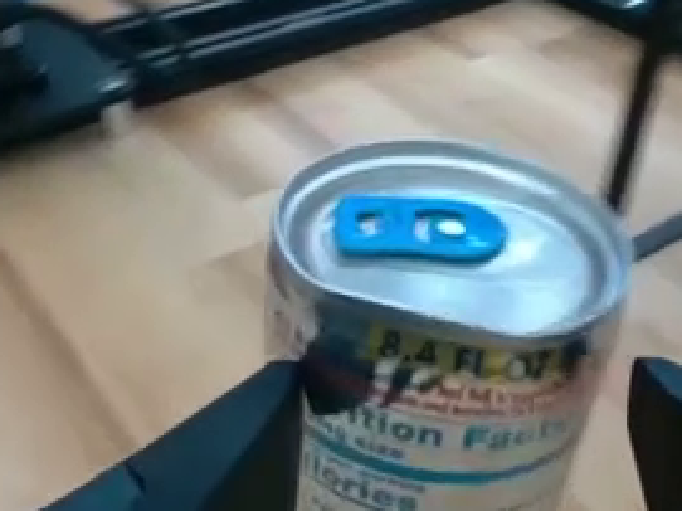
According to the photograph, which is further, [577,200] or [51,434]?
[51,434]

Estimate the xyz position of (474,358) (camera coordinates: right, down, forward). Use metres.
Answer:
(0.017, 0.013, 0.101)

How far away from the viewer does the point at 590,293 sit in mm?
108

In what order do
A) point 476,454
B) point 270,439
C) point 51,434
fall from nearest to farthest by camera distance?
point 270,439
point 476,454
point 51,434

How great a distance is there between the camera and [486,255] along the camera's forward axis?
112 millimetres

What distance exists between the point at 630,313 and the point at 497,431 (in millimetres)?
217

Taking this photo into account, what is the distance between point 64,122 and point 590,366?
1.078 feet

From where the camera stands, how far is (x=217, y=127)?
413mm

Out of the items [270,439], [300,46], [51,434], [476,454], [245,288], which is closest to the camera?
[270,439]

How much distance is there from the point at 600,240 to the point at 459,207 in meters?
0.021

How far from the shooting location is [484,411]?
10.5cm

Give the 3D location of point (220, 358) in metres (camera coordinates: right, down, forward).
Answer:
(-0.041, 0.036, 0.288)

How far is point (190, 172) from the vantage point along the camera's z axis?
0.379m

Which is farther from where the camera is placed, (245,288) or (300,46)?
(300,46)

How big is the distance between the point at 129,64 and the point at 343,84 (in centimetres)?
11.2

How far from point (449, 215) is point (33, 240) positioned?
0.855 ft

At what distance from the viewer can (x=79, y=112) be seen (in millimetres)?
385

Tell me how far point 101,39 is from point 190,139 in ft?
0.251

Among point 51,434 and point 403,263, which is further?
point 51,434

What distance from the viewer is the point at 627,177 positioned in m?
0.296

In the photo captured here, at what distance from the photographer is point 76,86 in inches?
15.47

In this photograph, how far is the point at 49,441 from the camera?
10.22 inches

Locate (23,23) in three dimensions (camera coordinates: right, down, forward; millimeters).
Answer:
(-163, -120, 434)
